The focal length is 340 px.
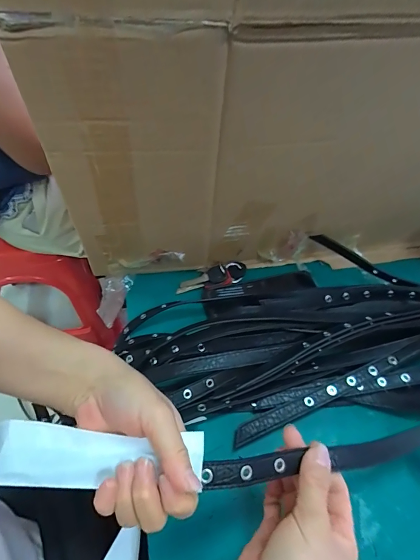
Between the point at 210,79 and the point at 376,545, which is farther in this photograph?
the point at 376,545

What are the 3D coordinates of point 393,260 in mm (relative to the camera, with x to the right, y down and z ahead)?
(299, -32, 551)

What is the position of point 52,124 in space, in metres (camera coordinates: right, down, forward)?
(-0.135, -0.133, 0.291)

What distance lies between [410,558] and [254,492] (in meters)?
0.155

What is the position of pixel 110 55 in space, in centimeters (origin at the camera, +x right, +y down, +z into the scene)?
(-7.5, -16.9, 25.5)

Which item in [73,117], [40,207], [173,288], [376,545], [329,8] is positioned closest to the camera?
[329,8]

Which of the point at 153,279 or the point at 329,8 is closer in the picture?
the point at 329,8

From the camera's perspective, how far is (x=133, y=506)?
22.9cm

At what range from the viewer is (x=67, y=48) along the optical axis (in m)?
0.246

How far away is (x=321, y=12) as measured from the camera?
251 millimetres

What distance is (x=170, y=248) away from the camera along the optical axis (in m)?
0.467

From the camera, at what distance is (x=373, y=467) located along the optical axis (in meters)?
0.368

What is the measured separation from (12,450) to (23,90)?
0.279 meters

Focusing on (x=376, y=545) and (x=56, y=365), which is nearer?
(x=56, y=365)

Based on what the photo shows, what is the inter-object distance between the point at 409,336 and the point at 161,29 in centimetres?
42.9

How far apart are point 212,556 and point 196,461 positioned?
0.480 ft

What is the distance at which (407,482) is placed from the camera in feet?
1.178

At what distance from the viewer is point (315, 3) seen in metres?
0.244

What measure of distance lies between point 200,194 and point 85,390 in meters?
0.248

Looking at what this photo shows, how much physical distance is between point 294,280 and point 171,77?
36.2 centimetres

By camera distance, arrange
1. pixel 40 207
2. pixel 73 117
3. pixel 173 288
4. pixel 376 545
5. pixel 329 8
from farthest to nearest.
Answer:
pixel 40 207, pixel 173 288, pixel 376 545, pixel 73 117, pixel 329 8

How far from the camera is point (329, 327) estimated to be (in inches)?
16.88

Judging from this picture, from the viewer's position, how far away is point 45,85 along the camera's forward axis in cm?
26.4
